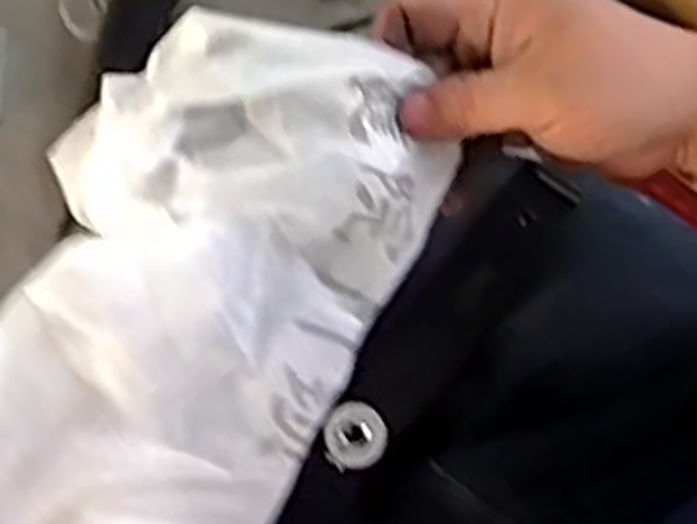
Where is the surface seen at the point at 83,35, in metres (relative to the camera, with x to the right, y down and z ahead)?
(-0.269, -0.229, 1.088)

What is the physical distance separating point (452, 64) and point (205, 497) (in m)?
0.191

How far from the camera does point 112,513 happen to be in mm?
380

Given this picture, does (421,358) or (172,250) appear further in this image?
(421,358)

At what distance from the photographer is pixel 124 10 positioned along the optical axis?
40.36 inches

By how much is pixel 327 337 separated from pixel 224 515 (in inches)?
2.83

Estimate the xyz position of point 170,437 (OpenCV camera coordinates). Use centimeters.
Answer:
(-6.3, 6.1, 38.8)

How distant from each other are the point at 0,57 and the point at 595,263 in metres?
0.727

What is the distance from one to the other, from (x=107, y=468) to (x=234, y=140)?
0.127 metres

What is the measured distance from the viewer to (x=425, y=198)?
0.414 metres

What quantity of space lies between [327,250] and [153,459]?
0.099m

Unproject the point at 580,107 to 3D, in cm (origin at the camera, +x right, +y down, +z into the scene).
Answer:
(8.6, -5.8, 40.3)

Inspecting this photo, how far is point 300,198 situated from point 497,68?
0.297 feet

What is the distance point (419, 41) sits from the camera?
43.1 cm

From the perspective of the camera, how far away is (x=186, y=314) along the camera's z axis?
385mm

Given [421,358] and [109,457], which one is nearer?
[109,457]

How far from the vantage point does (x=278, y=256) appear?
409 millimetres

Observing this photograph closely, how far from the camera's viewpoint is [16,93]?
1060mm

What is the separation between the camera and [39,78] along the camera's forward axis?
1.070 m

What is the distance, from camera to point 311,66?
40.9 centimetres
